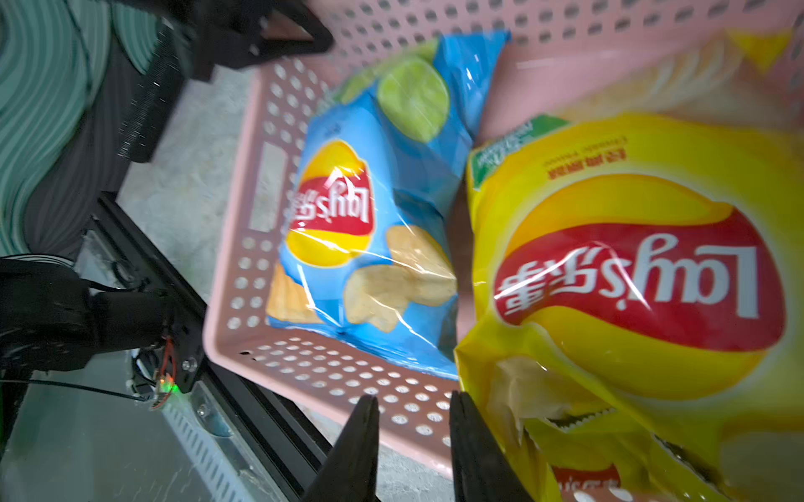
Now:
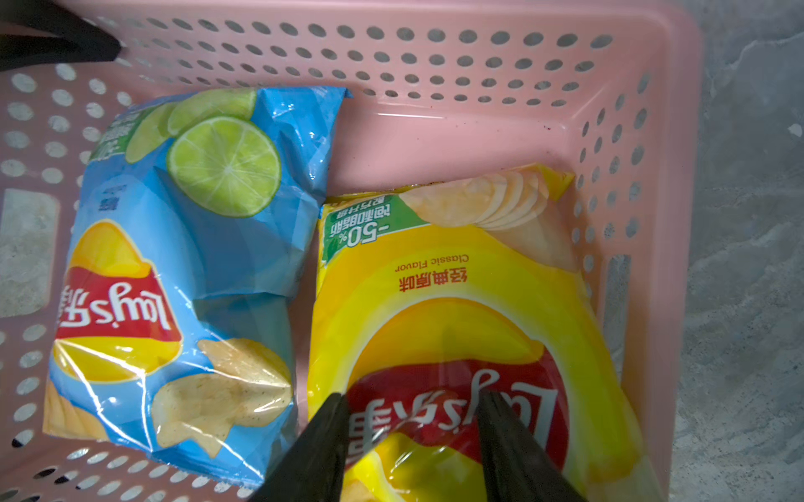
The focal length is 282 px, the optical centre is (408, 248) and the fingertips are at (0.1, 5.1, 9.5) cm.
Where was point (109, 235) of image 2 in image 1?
[335, 149]
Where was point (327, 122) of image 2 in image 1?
[489, 63]
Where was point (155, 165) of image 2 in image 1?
[370, 94]
